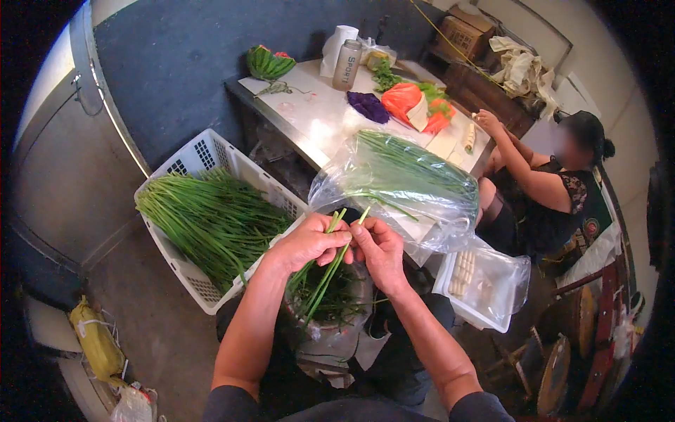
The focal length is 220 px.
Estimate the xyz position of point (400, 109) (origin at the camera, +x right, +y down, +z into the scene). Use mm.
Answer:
(206, -342, 611)

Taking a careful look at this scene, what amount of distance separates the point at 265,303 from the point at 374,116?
59.7cm

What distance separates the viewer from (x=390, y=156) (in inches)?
20.30

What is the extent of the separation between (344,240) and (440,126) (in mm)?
606

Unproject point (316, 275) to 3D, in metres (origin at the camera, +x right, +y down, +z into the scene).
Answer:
(-0.053, 0.159, 0.561)

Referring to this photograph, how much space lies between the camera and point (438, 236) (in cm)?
43.7

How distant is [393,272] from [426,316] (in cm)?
9.7

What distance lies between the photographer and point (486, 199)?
0.654 m

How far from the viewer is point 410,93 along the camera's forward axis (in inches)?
24.57

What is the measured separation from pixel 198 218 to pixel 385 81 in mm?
804

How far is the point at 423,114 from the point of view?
63.4 centimetres

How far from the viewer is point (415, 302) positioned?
12.28 inches

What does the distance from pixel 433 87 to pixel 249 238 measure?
990 millimetres

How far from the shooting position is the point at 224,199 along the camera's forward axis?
53.6cm

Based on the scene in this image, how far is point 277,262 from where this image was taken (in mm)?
286

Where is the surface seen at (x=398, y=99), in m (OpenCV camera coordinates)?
(0.206, -0.388, 0.621)

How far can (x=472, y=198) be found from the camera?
19.57 inches

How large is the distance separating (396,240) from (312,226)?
12.9 centimetres
